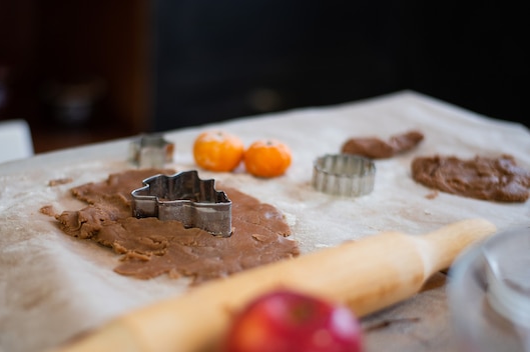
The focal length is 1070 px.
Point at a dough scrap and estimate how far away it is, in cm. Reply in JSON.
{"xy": [382, 146], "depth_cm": 103.6}
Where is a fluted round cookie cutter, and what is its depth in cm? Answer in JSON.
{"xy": [344, 175], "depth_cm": 94.8}
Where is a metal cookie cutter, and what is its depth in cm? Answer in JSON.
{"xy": [184, 202], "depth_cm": 86.1}
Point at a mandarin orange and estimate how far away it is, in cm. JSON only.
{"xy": [217, 151], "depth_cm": 97.8}
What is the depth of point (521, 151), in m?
1.065
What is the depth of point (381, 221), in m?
0.908
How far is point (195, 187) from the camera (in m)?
0.909
